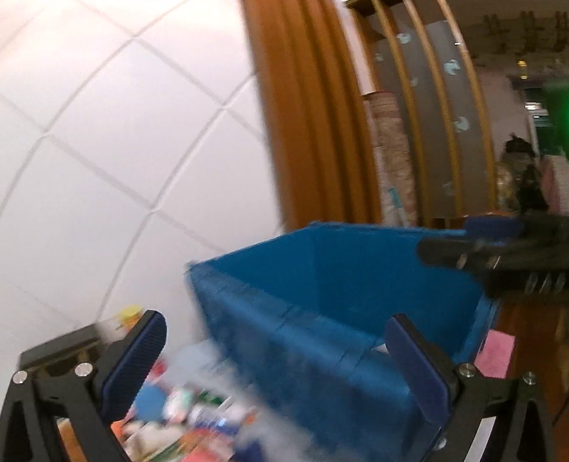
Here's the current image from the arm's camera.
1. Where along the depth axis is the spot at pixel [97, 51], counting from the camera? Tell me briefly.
Measured from the camera, the spot at pixel [97, 51] is 52.3 centimeters away.
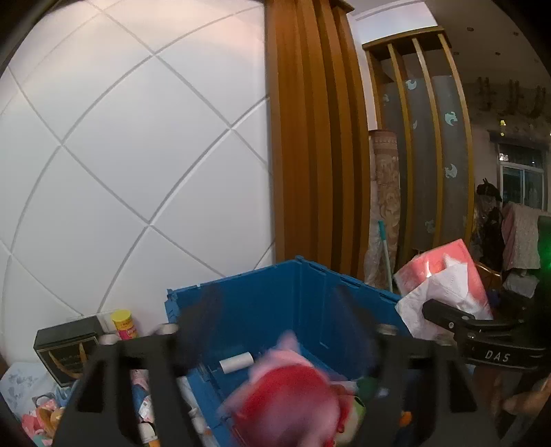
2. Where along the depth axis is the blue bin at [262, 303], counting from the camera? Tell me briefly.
Measured from the camera, the blue bin at [262, 303] is 61.6 centimeters away.
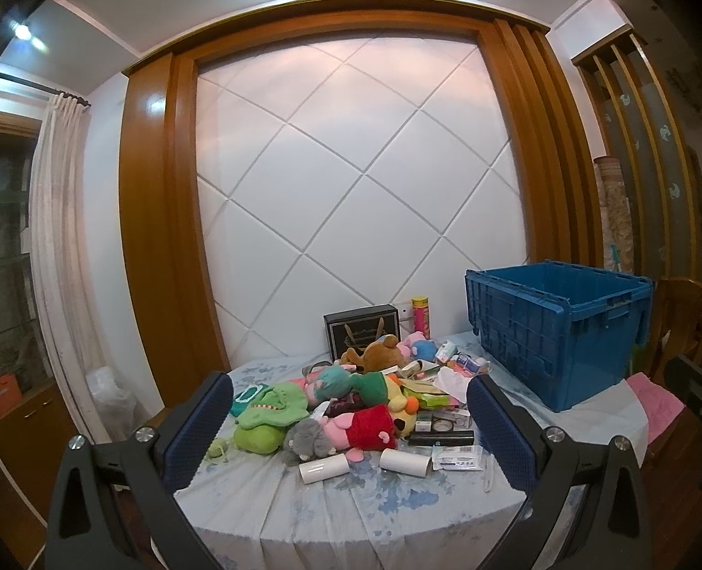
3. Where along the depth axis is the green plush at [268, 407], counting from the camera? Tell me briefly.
Measured from the camera, the green plush at [268, 407] is 61.9 centimeters away.
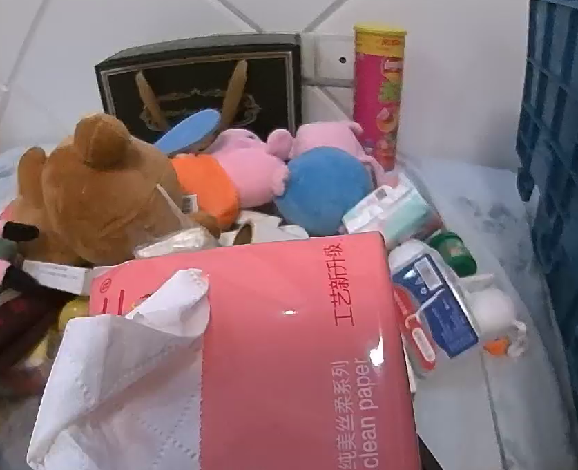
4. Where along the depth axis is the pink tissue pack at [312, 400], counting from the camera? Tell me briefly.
Measured from the camera, the pink tissue pack at [312, 400] is 9.0 centimeters away.
